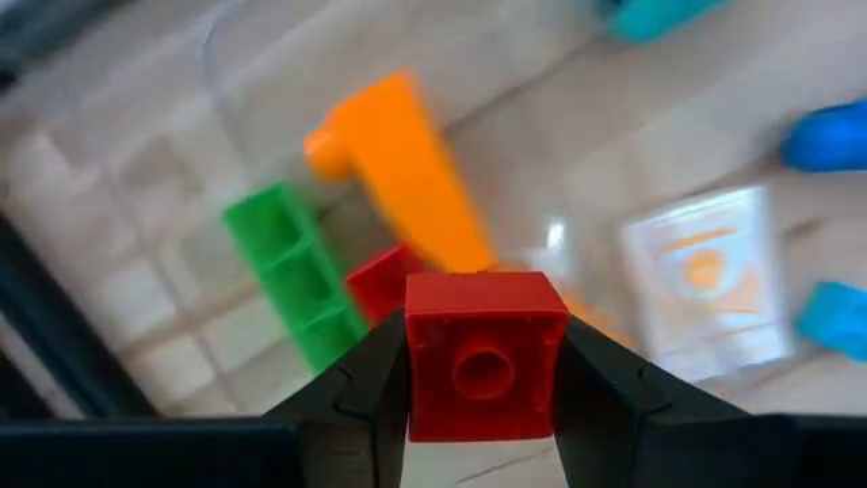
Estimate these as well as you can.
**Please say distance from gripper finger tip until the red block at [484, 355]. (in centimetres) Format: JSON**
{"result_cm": 2.4}

